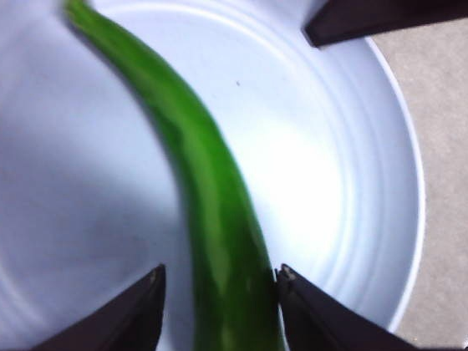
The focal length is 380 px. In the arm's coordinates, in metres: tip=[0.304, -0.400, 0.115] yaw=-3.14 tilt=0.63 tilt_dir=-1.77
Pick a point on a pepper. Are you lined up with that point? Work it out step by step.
Pepper: at (209, 210)
Where the gripper would land if it went straight down: (210, 283)
Error right in the picture ~ 0.001 m
Error up in the picture ~ 0.037 m
Picture right, in the arm's axes = (cos(yaw), sin(yaw)) = (cos(-3.14), sin(-3.14)) = (-1.000, -0.002)
Picture up, in the arm's axes = (-sin(yaw), cos(yaw)) = (0.002, -1.000)
Move = error right * picture right + error up * picture up = 0.001 * (-1.000, -0.002) + 0.037 * (0.002, -1.000) = (-0.001, -0.037) m
Goal = tip + move = (0.304, -0.400) + (-0.001, -0.037) = (0.303, -0.437) m
Length of the move = sqrt((-0.001)**2 + (-0.037)**2) = 0.037 m
Lined up (within 0.02 m)? 0.037 >= 0.02, so no
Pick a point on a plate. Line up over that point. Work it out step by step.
Plate: at (33, 167)
Where the gripper would land if it went straight down: (210, 283)
Error right in the picture ~ -0.089 m
Error up in the picture ~ 0.060 m
Picture right, in the arm's axes = (cos(yaw), sin(yaw)) = (cos(-3.14), sin(-3.14)) = (-1.000, -0.002)
Picture up, in the arm's axes = (-sin(yaw), cos(yaw)) = (0.002, -1.000)
Move = error right * picture right + error up * picture up = -0.089 * (-1.000, -0.002) + 0.060 * (0.002, -1.000) = (0.089, -0.060) m
Goal = tip + move = (0.304, -0.400) + (0.089, -0.060) = (0.393, -0.460) m
Length of the move = sqrt(0.089**2 + (-0.060)**2) = 0.107 m
Lined up to begin with (within 0.02 m)? 0.107 >= 0.02, so no
